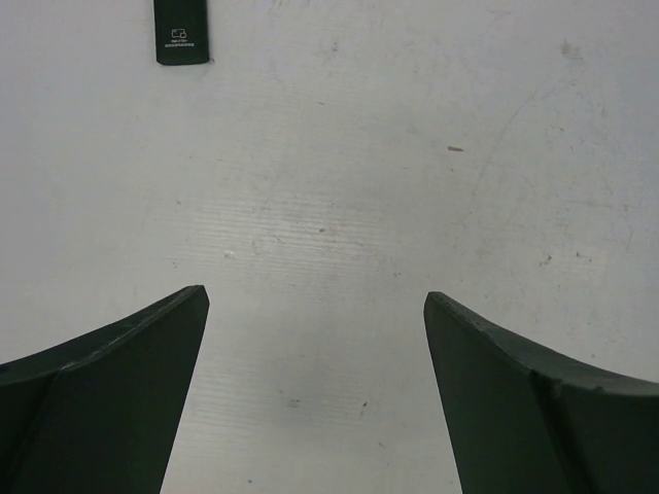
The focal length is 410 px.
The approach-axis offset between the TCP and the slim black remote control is 24.4 cm.
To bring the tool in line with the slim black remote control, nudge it left.
